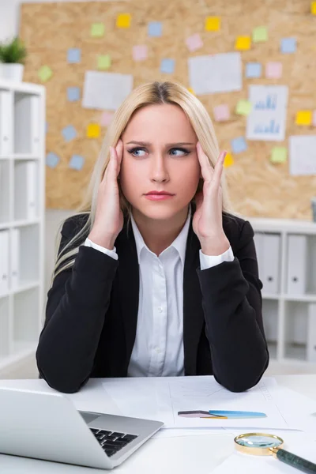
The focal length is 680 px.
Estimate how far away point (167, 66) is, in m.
3.908
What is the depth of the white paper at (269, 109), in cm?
377.3
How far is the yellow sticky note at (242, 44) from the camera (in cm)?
378.1
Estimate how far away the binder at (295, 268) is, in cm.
365.8
